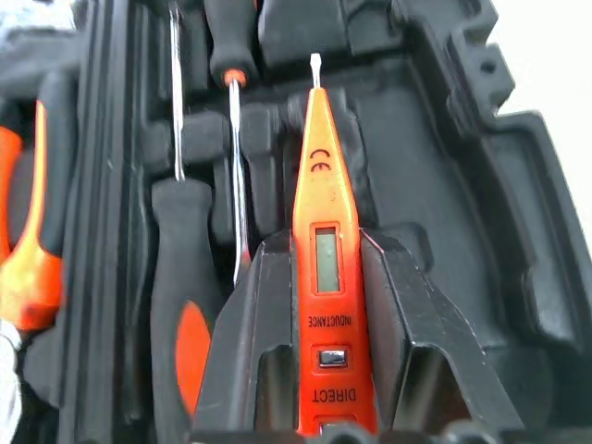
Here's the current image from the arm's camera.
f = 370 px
Question: From this vantage point, how far off is point (348, 294)? No need to be exact.
Answer: 3 inches

Question: Depth of the small slim orange screwdriver at (319, 185) from the viewer? No need to be exact.
Answer: 4 inches

Question: Distance from point (317, 178) to point (327, 71)? No need to be exact.
Answer: 3 inches

